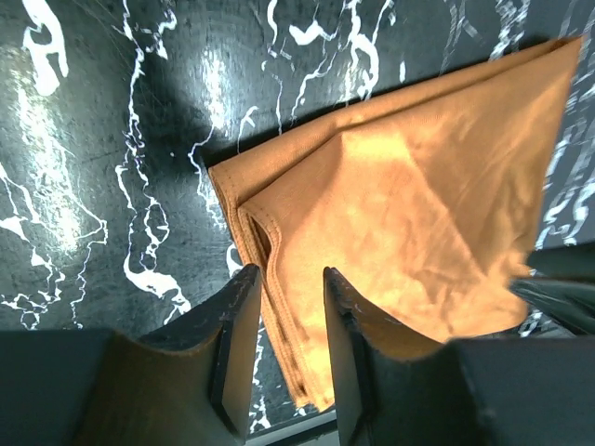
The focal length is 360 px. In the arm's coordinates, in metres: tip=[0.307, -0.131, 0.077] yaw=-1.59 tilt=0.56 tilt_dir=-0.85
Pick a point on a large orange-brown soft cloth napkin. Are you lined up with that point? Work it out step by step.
Large orange-brown soft cloth napkin: pixel (407, 190)
Going straight down, the gripper lands at: (262, 230)
Error right in the image ≈ 0.111 m
Error up in the image ≈ -0.006 m, after correcting for the viewing angle (in raw pixels, the point is above the landing spot)
Image right, in the arm's axes = (cos(yaw), sin(yaw)) = (cos(-1.59), sin(-1.59)) = (-0.019, -1.000)
Image up, in the arm's axes = (-sin(yaw), cos(yaw)) = (1.000, -0.019)
Move = error right · image right + error up · image up = 0.111 · (-0.019, -1.000) + (-0.006) · (1.000, -0.019) = (-0.008, -0.111) m
Goal = tip + move = (0.307, -0.131) + (-0.008, -0.111) = (0.299, -0.242) m
Length of the move = √((-0.008)² + (-0.111)²) = 0.111 m
Lined up (within 0.02 m)? 0.111 ≥ 0.02, so no
